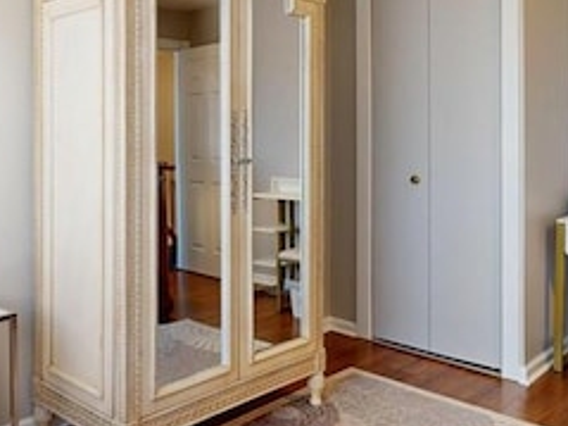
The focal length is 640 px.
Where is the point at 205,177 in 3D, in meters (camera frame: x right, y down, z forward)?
(-0.31, -0.14, 2.43)

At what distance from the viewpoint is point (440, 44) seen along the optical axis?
352 cm

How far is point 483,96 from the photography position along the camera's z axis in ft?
11.2

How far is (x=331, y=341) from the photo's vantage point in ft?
12.9

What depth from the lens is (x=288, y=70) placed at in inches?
107

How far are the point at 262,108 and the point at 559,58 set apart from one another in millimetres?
1906

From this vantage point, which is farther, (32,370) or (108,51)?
(32,370)

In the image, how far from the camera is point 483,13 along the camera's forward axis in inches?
132

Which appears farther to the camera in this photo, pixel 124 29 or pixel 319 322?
pixel 319 322

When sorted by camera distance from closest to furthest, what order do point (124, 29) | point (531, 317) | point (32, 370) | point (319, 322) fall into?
point (124, 29) < point (32, 370) < point (319, 322) < point (531, 317)

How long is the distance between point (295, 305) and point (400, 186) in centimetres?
123

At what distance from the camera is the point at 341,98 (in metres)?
3.96

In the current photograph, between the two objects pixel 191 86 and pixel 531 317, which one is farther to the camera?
pixel 531 317

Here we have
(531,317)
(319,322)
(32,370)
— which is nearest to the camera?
(32,370)

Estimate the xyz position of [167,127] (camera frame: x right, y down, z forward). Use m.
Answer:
(-0.42, -0.31, 2.22)

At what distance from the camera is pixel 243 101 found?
2486 millimetres

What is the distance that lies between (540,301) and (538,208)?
484mm

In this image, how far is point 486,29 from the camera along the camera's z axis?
3356mm

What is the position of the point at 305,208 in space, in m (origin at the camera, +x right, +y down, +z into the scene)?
(0.08, -0.03, 2.86)

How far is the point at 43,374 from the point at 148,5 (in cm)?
144

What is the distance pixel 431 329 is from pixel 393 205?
0.69 meters

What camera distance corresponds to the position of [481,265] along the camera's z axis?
3.54 m

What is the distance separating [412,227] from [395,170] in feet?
1.08
